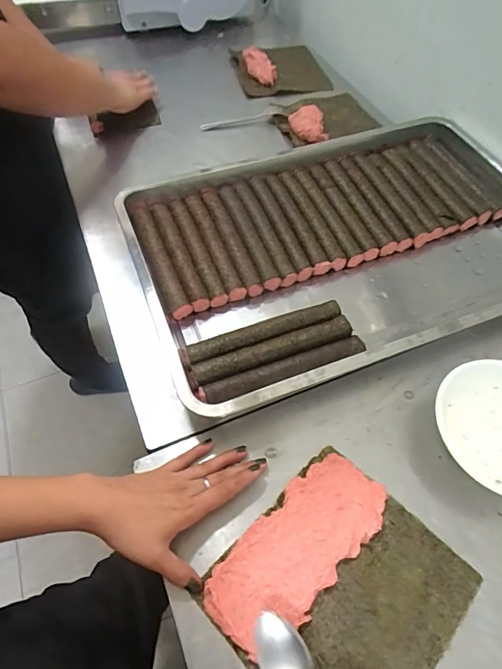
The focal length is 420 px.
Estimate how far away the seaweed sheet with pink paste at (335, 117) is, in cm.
79.4
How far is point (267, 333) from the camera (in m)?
0.505
